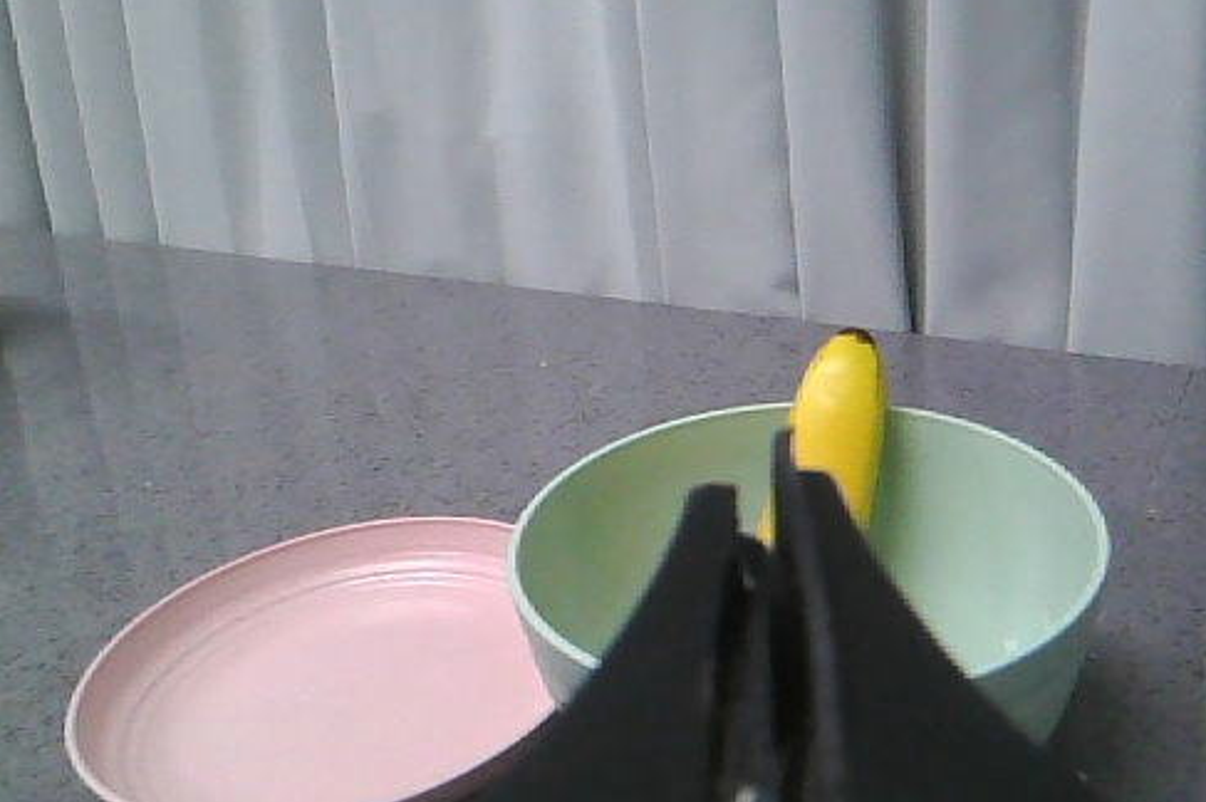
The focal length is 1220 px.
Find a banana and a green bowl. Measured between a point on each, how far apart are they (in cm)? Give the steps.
Banana: at (840, 402), depth ≈ 47.2 cm
Green bowl: at (989, 538), depth ≈ 46.9 cm
Difference in the image plane ≈ 7.7 cm
Depth difference = 47.2 − 46.9 = 0.3 cm
Distance = √(difference in the image plane² + depth difference²) = √(7.7² + 0.3²) = 7.7 cm
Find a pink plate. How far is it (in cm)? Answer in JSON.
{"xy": [323, 689], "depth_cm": 49.3}
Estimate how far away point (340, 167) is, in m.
1.068
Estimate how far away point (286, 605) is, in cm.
54.4
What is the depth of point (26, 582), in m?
0.597
